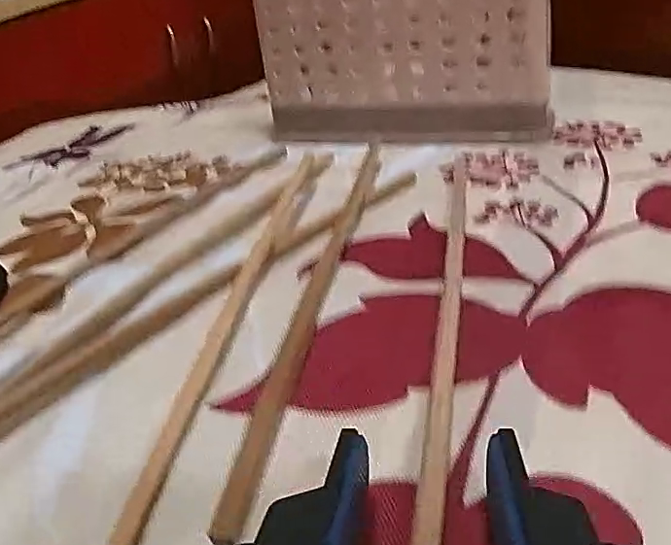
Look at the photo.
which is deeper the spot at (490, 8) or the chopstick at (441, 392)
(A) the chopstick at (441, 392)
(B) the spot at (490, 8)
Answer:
B
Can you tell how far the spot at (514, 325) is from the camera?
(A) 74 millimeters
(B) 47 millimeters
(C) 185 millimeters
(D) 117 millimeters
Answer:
C
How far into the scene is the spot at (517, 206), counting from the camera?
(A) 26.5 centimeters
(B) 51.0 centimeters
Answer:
A
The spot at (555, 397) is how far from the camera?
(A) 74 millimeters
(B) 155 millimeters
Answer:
B
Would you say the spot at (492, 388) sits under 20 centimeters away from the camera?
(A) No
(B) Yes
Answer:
B
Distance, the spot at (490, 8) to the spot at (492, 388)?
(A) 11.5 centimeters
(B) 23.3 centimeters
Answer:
B
